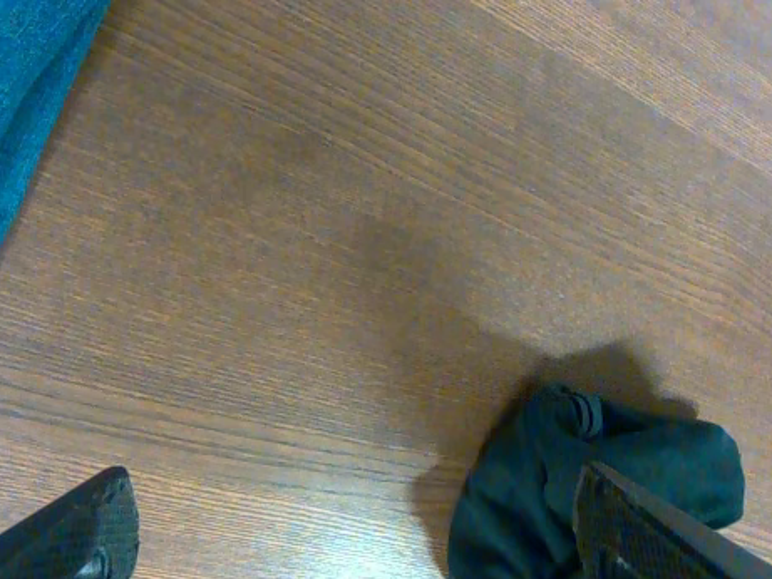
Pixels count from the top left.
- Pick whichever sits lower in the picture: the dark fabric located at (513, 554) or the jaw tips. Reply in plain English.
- The dark fabric located at (513, 554) is lower in the picture.
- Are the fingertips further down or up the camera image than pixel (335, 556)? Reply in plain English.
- In the camera image, the fingertips appear further up.
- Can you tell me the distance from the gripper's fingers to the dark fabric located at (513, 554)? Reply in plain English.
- Looks like 21.5 centimeters.
